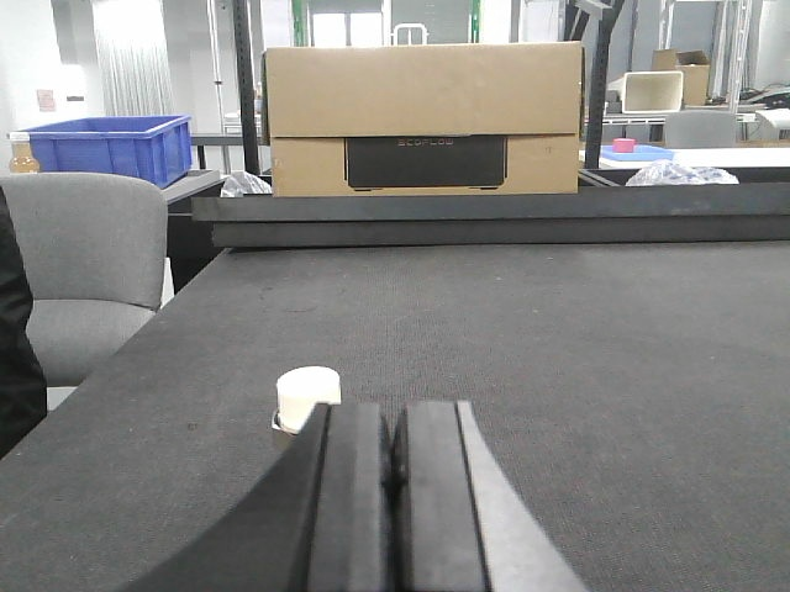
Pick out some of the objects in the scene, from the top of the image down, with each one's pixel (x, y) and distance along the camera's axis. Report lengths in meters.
large cardboard box: [444, 119], 0.897 m
blue plastic crate: [156, 149], 1.573 m
clear plastic bag: [659, 173], 1.708 m
clear plastic bag: [238, 184], 1.498 m
gray chair: [91, 246], 1.159 m

